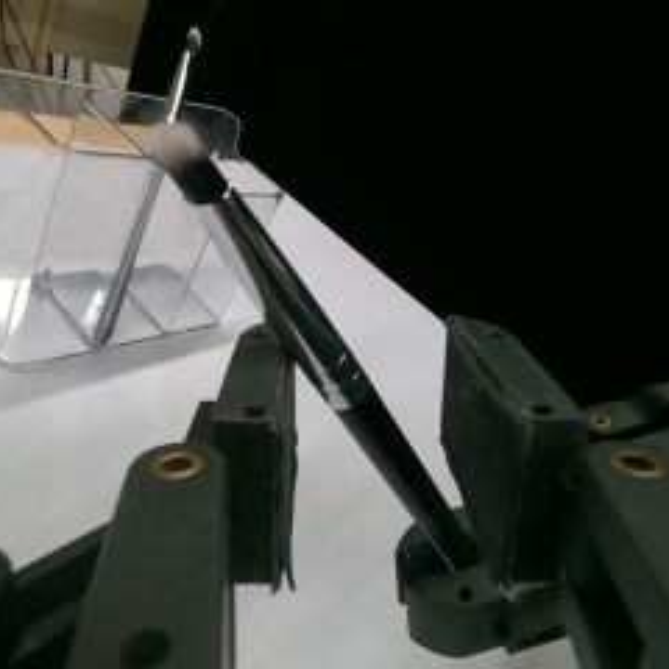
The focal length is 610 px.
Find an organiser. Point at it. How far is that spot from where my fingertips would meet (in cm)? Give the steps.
Where the fingertips would meet: at (361, 373), depth ≈ 11.4 cm
Organiser: at (82, 243), depth ≈ 22.7 cm
Ahead = object depth − fingertip depth = 22.7 − 11.4 = 11.3 cm
Right of the fingertips ≈ -9.5 cm
Down from the fingertips ≈ -4.1 cm
Total distance = √(ahead² + right² + down²) = √(11.3² + (-9.5)² + (-4.1)²) = 15.3 cm
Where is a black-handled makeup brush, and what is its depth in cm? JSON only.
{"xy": [271, 282], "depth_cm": 8.0}
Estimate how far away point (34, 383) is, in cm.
24.7
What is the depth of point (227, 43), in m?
1.18
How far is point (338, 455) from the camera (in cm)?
29.9
